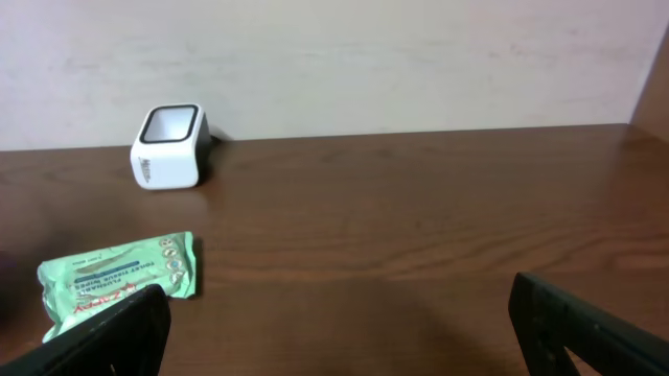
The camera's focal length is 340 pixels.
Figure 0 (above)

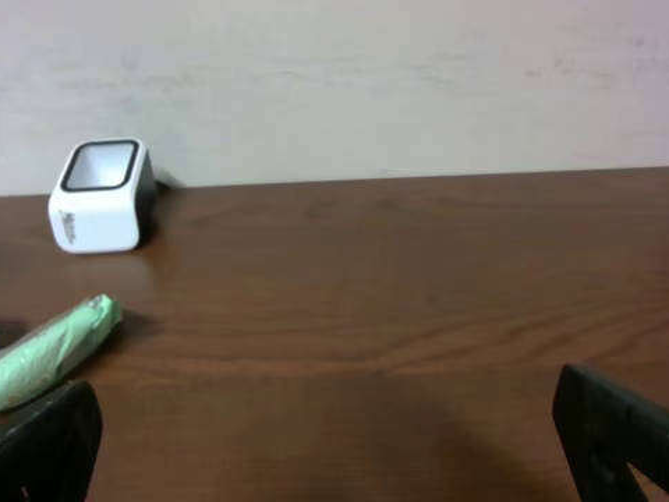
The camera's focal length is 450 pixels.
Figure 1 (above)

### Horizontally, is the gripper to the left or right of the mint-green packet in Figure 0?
right

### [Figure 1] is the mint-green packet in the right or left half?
left

